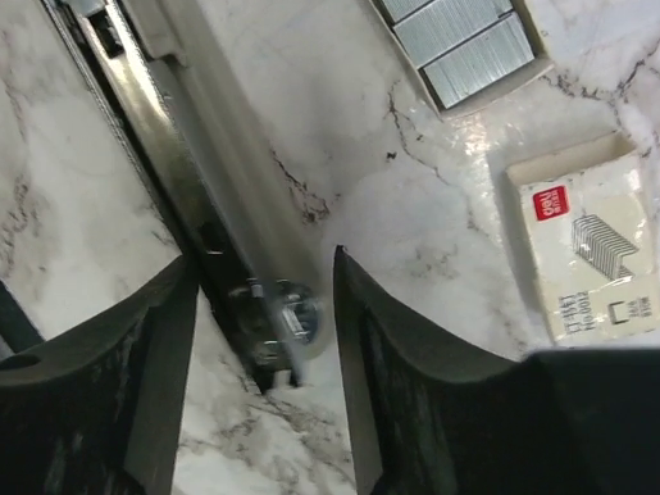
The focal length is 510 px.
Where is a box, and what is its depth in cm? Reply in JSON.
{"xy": [579, 194], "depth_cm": 12.9}
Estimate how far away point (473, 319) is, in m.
0.164
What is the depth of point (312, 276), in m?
0.163
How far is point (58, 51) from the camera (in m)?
0.146
